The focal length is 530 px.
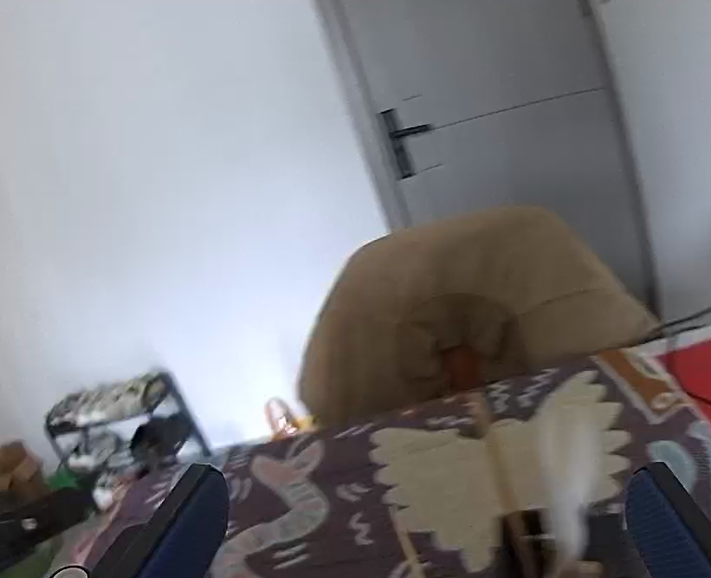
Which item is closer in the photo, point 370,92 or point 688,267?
point 688,267

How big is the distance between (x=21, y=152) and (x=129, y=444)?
129.4 centimetres

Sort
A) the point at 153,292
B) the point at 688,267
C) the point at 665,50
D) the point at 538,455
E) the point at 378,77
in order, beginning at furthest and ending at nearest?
the point at 153,292 → the point at 378,77 → the point at 688,267 → the point at 665,50 → the point at 538,455

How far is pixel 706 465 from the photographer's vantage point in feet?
1.134

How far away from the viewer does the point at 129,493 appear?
650mm

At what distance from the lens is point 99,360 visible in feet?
6.820

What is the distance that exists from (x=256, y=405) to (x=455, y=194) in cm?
110.5

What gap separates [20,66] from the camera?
68.11 inches

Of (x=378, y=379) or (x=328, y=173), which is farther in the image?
(x=328, y=173)

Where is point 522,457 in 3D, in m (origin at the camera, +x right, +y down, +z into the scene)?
(0.154, 0.157, 0.462)

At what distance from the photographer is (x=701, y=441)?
14.61 inches

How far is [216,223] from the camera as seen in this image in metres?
1.847

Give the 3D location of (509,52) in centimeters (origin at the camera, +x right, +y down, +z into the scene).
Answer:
(47.8, -77.9, 156.9)

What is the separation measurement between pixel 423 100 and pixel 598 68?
0.604 metres

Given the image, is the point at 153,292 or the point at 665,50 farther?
the point at 153,292

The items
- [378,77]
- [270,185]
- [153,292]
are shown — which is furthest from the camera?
[153,292]

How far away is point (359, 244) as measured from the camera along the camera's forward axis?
1.820m

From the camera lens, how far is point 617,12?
130.2 cm

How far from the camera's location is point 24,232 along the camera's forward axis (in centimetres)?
193.4

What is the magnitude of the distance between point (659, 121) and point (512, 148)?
19.84 inches

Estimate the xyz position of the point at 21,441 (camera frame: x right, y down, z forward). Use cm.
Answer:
(-177.1, 74.2, 230.8)

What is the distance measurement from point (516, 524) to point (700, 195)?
1305mm

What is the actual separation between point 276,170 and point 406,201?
0.451m
